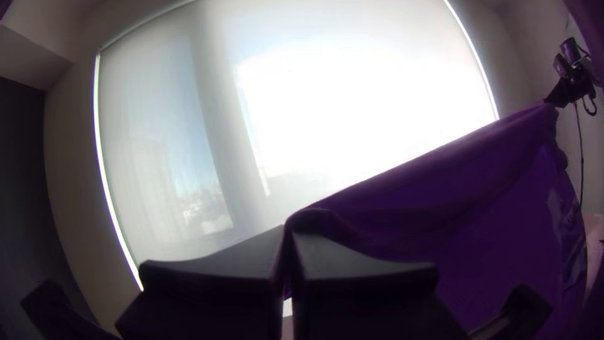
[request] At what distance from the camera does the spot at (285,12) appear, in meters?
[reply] 0.67 meters
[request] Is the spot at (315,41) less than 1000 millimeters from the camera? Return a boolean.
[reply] True
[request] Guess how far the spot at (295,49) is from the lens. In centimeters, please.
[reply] 68 centimeters
